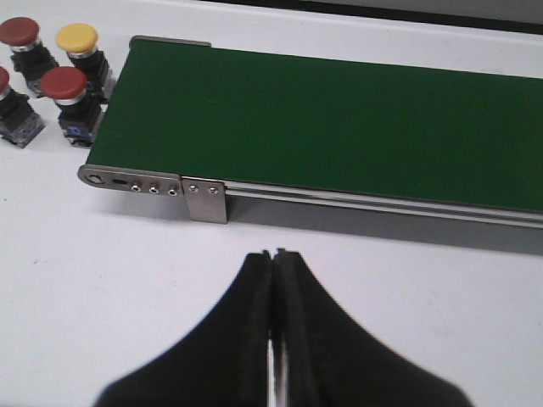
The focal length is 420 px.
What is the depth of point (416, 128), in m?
0.362
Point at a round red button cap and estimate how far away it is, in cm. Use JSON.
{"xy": [64, 82], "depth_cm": 36.2}
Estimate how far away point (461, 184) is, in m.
0.332
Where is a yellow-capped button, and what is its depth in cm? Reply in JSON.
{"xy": [76, 38], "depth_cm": 39.1}
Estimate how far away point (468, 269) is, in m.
0.369
